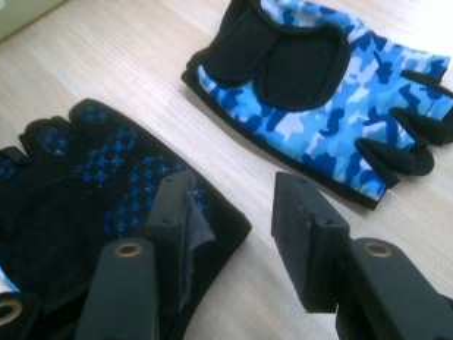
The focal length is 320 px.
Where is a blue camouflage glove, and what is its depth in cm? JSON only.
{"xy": [332, 95], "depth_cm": 14.7}
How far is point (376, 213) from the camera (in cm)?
13.4
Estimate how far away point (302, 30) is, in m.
0.163
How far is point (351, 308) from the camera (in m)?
0.065
